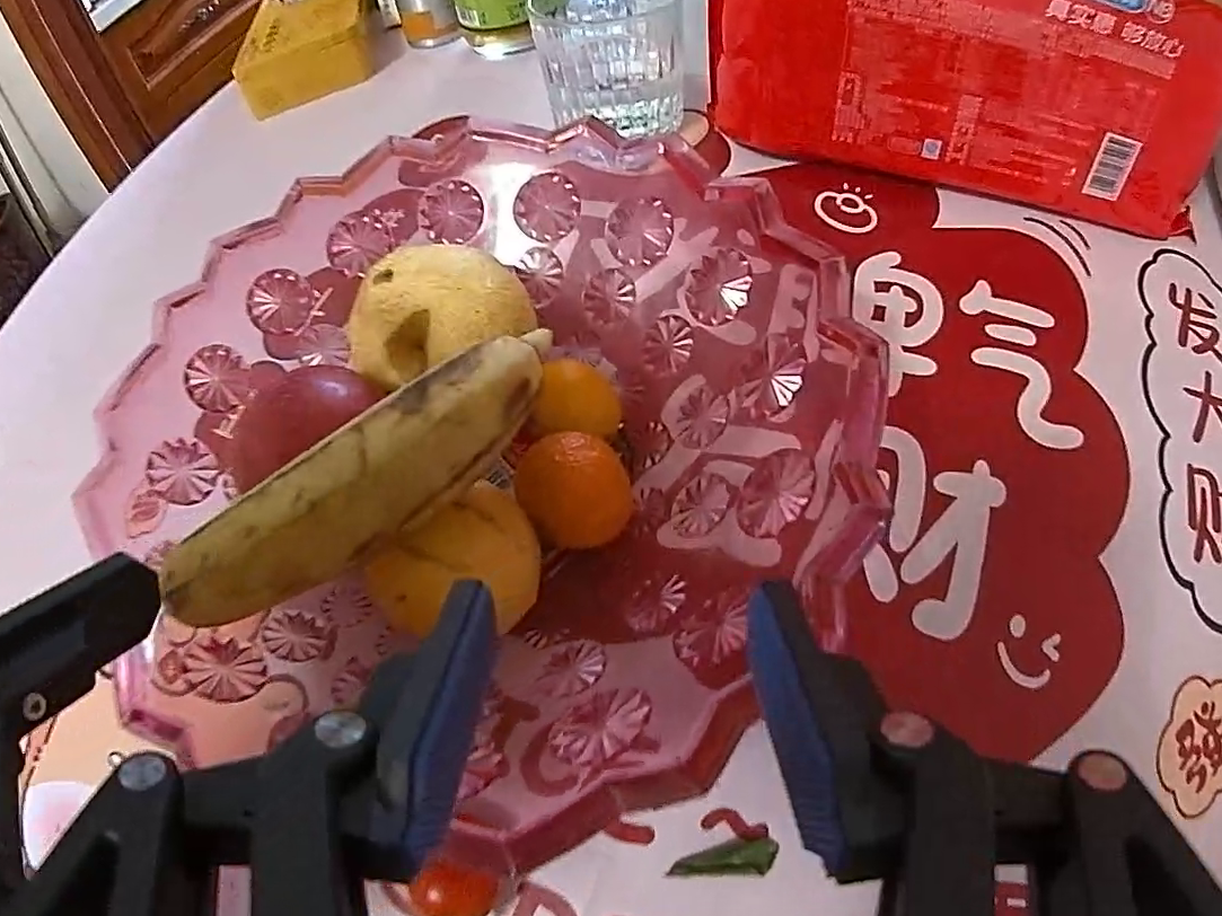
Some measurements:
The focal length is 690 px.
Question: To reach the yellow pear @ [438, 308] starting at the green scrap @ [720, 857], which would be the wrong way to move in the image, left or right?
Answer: Right

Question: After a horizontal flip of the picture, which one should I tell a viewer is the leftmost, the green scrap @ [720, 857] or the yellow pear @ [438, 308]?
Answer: The green scrap

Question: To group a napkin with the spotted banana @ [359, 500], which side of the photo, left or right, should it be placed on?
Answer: Left

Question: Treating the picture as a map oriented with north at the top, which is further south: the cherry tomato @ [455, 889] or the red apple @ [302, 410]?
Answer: The cherry tomato

